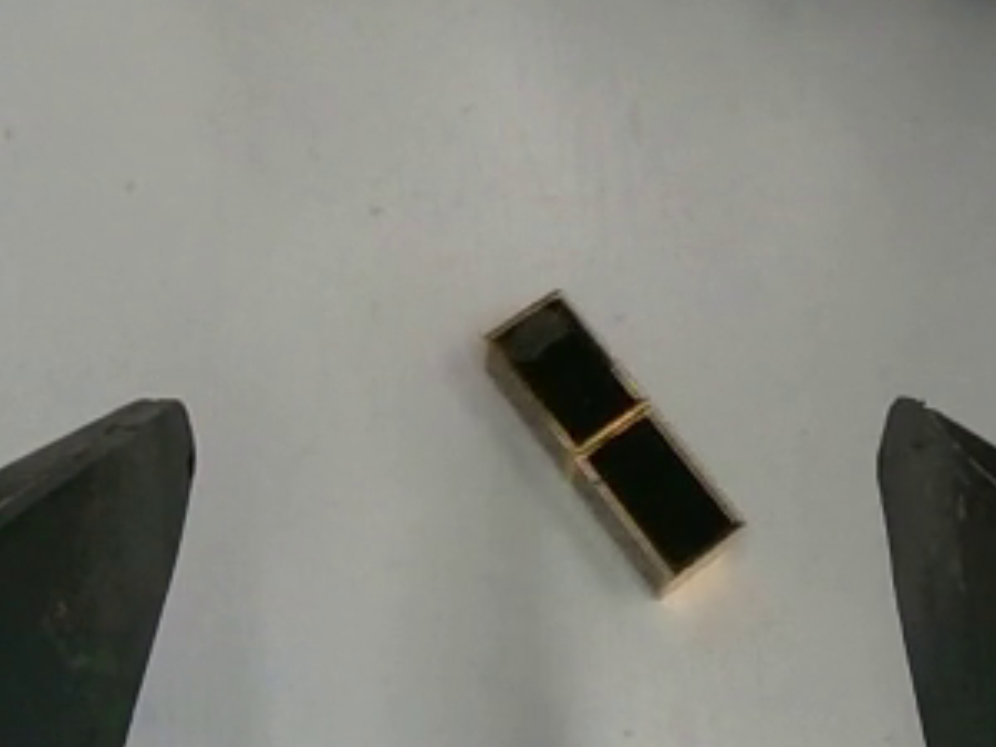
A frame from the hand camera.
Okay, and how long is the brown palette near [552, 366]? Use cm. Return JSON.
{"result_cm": 7.3}
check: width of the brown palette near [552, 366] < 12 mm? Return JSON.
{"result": false}
